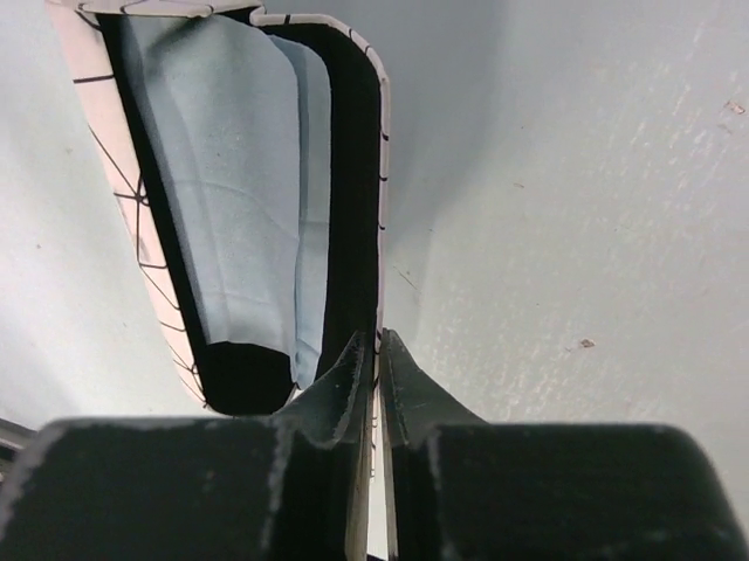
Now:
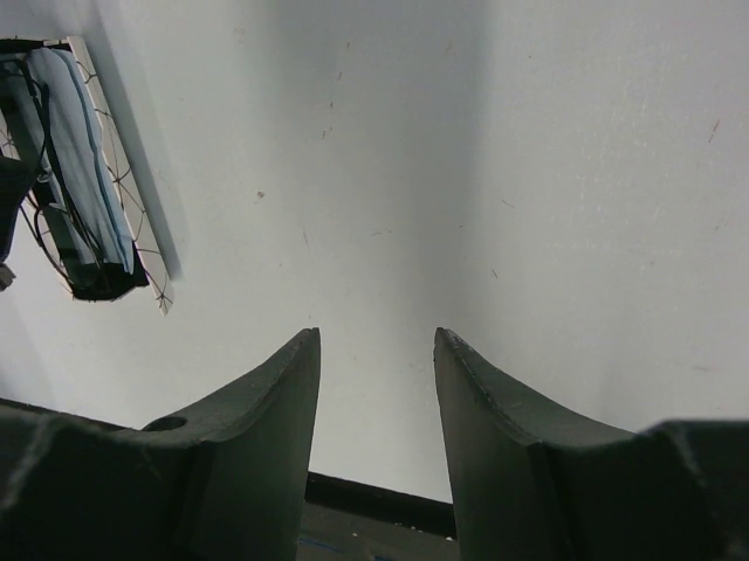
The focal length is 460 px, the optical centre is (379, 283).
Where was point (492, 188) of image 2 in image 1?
out of view
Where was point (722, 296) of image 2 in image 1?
out of view
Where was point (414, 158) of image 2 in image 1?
out of view
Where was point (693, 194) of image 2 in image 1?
out of view
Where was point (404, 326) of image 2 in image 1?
hidden
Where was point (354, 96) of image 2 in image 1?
out of view
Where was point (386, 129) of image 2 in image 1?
out of view
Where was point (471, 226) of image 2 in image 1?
out of view
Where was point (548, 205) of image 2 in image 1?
out of view
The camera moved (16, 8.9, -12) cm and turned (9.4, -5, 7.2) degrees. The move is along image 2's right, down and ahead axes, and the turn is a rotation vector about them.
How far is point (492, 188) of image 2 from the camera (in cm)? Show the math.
Match in image 1: out of view, so can't triangulate
Depth by eye ≈ 23.2 cm
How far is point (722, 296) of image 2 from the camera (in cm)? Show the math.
Match in image 1: out of view, so can't triangulate
Depth by eye ≈ 22.4 cm
